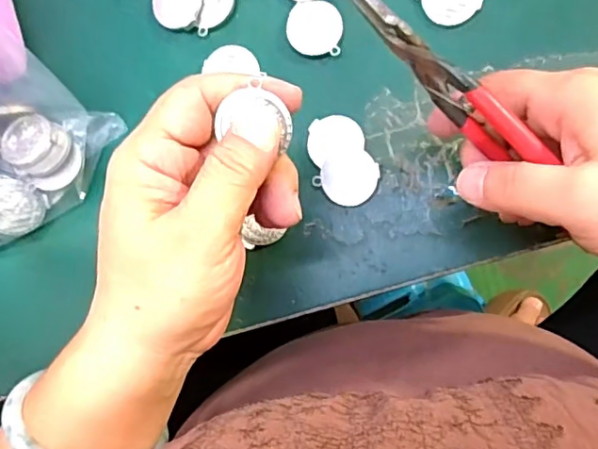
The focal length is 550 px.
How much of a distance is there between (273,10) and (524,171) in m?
0.175

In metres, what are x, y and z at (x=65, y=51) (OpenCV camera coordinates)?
(-0.124, -0.091, 0.332)

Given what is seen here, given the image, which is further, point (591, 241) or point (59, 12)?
point (59, 12)

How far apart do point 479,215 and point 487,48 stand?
8.8 centimetres

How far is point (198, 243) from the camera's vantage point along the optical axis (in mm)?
201

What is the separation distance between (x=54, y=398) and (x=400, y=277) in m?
0.168

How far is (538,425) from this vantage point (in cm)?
18.3

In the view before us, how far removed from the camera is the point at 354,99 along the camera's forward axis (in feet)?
0.997

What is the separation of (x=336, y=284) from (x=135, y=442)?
0.123 meters

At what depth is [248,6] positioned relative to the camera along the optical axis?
32.2 centimetres

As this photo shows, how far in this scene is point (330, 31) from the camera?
309 millimetres

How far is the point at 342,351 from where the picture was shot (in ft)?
1.041

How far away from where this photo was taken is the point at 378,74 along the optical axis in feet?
0.995

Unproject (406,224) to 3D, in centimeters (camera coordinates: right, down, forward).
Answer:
(5.8, 0.1, 28.9)

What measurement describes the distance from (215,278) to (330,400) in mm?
71

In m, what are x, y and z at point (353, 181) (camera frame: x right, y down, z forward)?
(0.030, -0.021, 0.292)

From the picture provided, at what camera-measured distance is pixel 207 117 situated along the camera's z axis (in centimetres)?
22.3

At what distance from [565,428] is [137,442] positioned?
0.575 feet

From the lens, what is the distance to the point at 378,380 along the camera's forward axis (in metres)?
0.279
